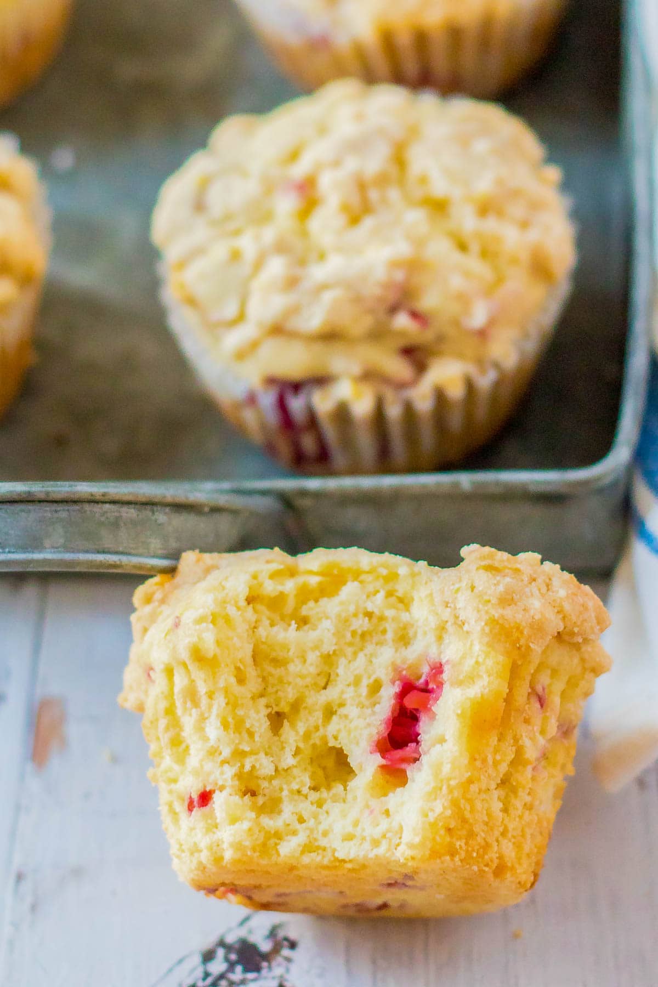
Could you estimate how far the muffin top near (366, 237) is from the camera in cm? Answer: 29.7
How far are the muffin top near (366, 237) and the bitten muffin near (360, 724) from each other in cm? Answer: 9.8
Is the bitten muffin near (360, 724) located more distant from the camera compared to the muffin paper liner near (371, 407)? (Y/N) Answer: N
